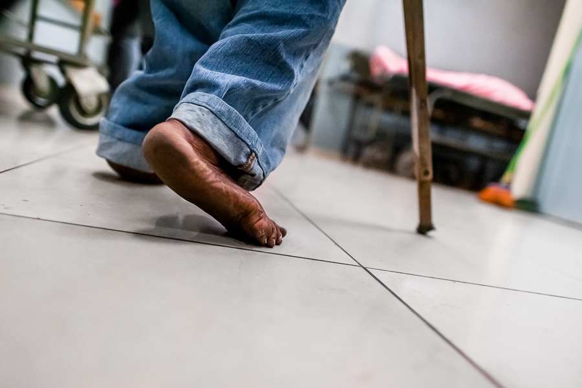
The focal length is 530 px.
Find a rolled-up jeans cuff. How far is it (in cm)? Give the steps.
Position in the image: (225, 136)
Endpoints: (186, 96), (265, 177)
Size in the image = √((265 − 186)² + (177 − 96)²) = 113 px
Actual size ≈ 16.1 cm
Depth = focal length × actual size ÷ size in the image = 530 × 16.1 ÷ 113 = 75.5 cm
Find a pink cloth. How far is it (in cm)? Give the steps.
Position in the image: (452, 79)
Endpoints: (370, 59), (533, 101)
Size in the image = √((533 − 370)² + (101 − 59)²) = 168 px
Actual size ≈ 87.3 cm
Depth = focal length × actual size ÷ size in the image = 530 × 87.3 ÷ 168 = 275.4 cm
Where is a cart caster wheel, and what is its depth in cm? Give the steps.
Position in the image: (82, 108)
Endpoints: (58, 101), (104, 114)
Size in the image = √((104 − 58)² + (114 − 101)²) = 48 px
Actual size ≈ 14.5 cm
Depth = focal length × actual size ÷ size in the image = 530 × 14.5 ÷ 48 = 160.1 cm
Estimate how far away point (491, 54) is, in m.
3.40
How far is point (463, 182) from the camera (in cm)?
310.1
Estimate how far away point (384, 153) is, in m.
3.01
